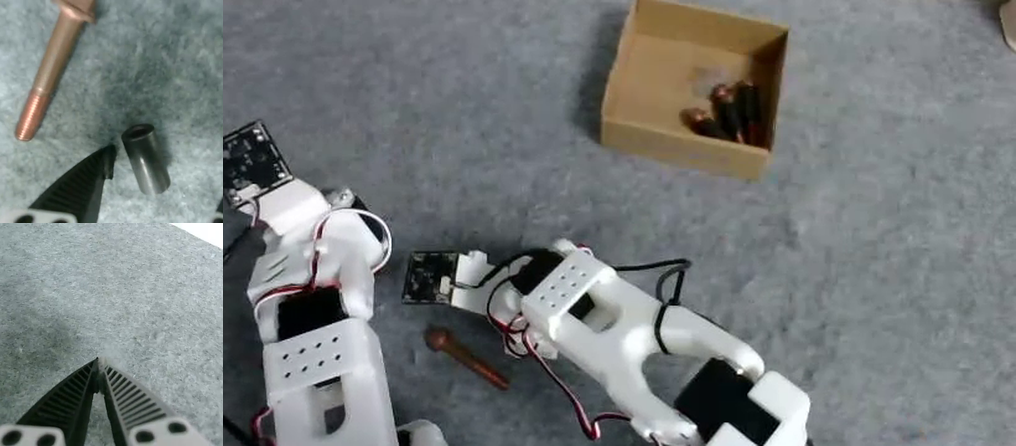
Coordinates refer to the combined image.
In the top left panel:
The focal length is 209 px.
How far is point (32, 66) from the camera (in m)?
0.095
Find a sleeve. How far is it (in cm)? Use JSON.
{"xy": [145, 157], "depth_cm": 9.8}
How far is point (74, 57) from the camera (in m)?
0.095
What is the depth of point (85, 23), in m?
0.091
